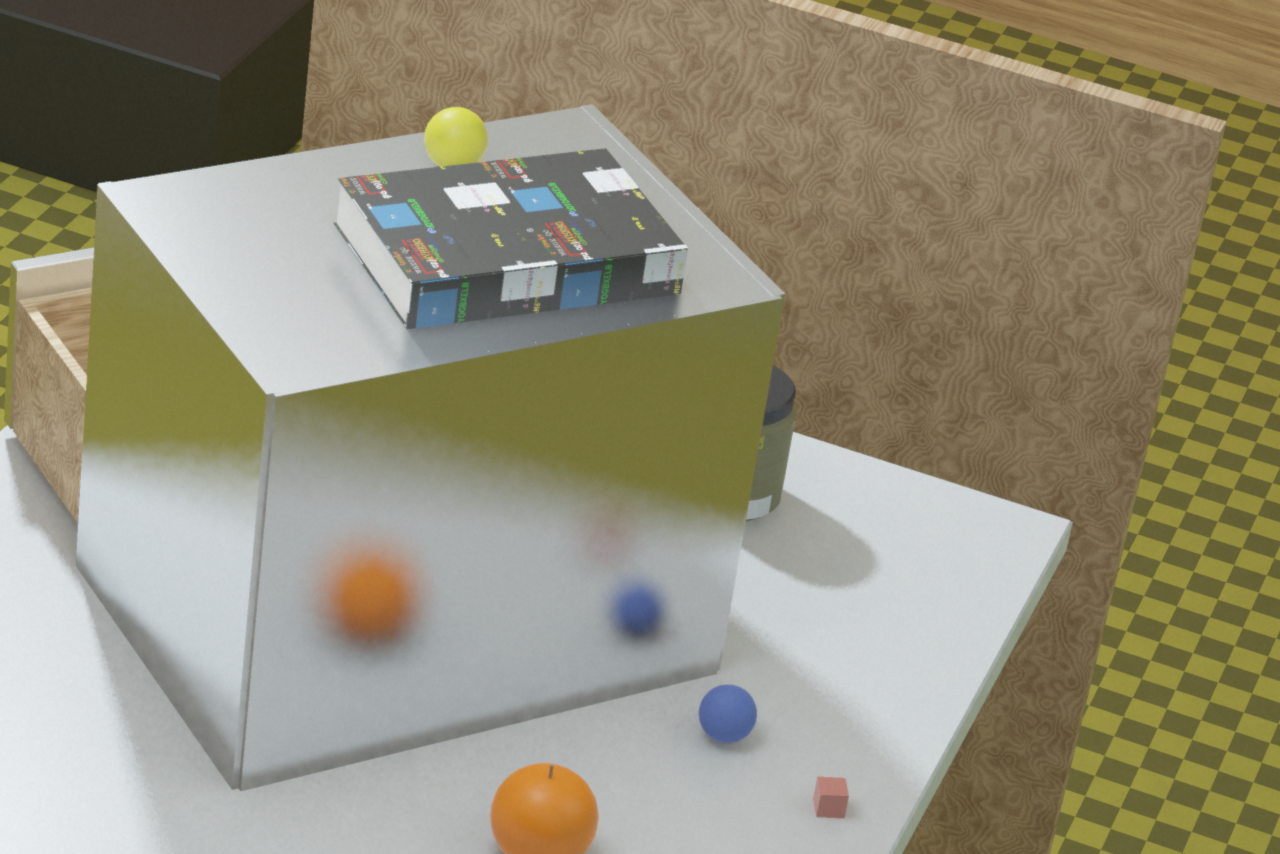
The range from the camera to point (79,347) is 2.77 m.
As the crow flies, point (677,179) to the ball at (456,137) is 0.59 m.
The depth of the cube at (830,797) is 2.54 m.
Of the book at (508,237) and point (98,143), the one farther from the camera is point (98,143).
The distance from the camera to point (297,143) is 5.05 m.
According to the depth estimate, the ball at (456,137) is 2.56 m from the camera.
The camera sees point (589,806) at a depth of 2.45 m.
